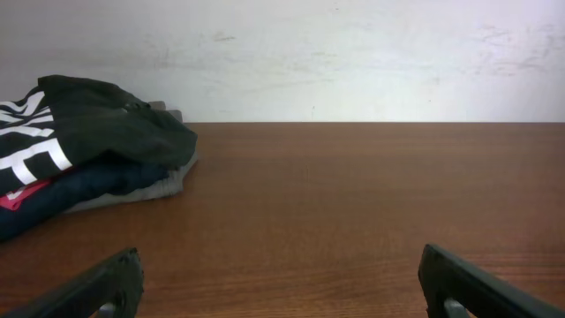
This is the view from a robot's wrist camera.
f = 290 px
Find: distance between gripper tips and the dark fabric at (115, 176). No need to be exact. 32 cm
Find: distance between gripper tips and the cloth at (77, 119). No need to be exact. 34 cm
